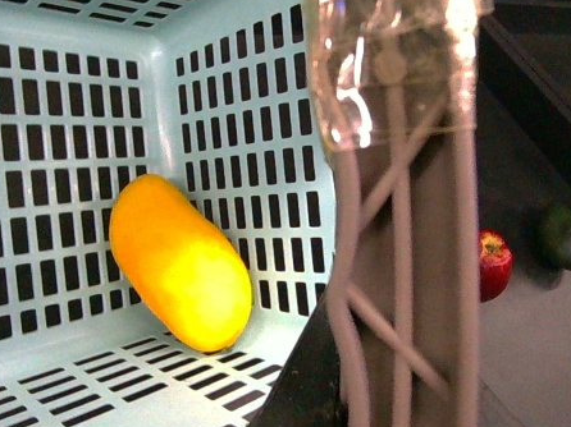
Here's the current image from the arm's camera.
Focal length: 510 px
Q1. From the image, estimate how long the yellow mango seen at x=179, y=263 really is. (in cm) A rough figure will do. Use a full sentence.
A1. Based on the photo, the length of the yellow mango seen at x=179, y=263 is estimated at 10 cm.

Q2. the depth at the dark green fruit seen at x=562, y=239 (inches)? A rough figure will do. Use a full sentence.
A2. From the viewpoint of this photo, the dark green fruit seen at x=562, y=239 is 27 in away.

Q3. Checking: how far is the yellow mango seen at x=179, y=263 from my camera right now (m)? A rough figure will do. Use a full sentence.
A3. The yellow mango seen at x=179, y=263 appears at a camera distance of 0.27 m.

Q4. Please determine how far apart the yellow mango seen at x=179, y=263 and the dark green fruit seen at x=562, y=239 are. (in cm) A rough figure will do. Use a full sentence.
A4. The distance from the yellow mango seen at x=179, y=263 to the dark green fruit seen at x=562, y=239 is 58 cm.

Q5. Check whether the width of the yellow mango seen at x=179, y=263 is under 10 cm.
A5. Yep

